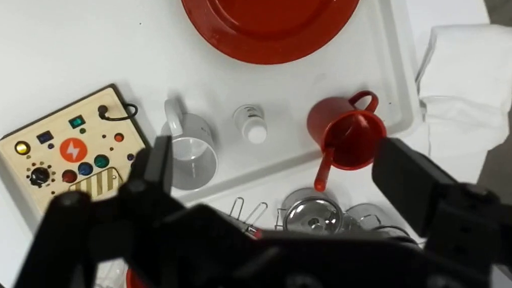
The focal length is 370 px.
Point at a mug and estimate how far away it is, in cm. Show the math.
Position in the image: (345, 128)
Endpoints: (338, 97), (352, 169)
Size in pixels = √((352 − 338)² + (169 − 97)²) = 73 px
Physical size ≈ 10.8 cm
Distance from the camera = focal length × physical size / size in pixels = 370 × 10.8 / 73 = 54.7 cm
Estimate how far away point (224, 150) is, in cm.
59.4
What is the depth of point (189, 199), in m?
0.60
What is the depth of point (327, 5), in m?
0.52
